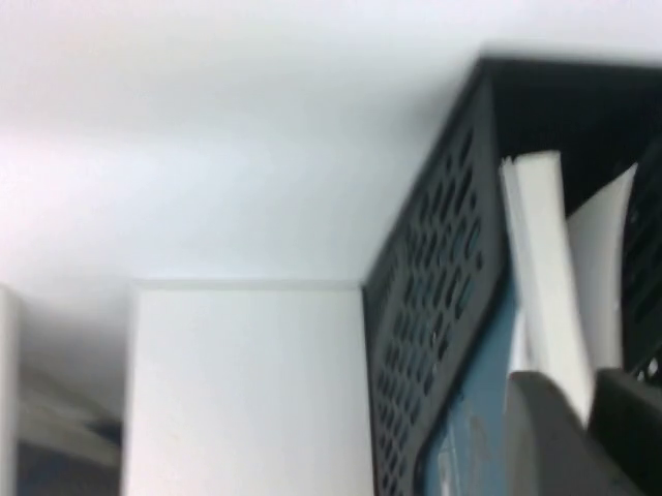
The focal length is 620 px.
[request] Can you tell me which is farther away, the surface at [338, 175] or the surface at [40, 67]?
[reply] the surface at [338, 175]
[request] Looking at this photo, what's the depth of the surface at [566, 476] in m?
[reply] 0.075m
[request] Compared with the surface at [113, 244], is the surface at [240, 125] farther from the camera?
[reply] nope
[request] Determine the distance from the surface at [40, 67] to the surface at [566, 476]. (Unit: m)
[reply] 0.283m
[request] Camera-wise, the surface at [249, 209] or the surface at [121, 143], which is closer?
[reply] the surface at [121, 143]
